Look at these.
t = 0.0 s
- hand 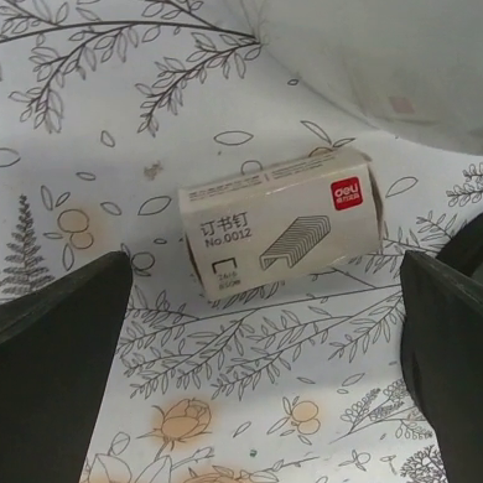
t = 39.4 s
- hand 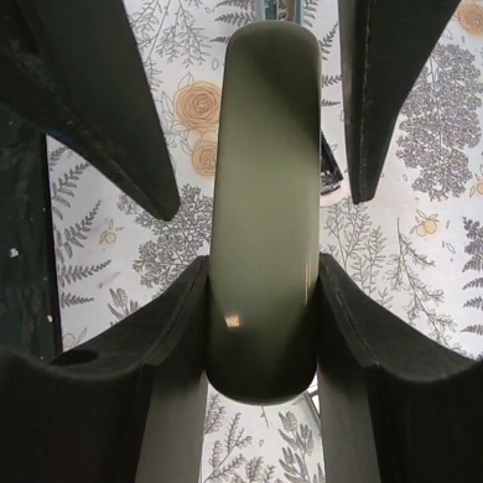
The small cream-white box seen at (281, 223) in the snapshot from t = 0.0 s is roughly 3 cm across.
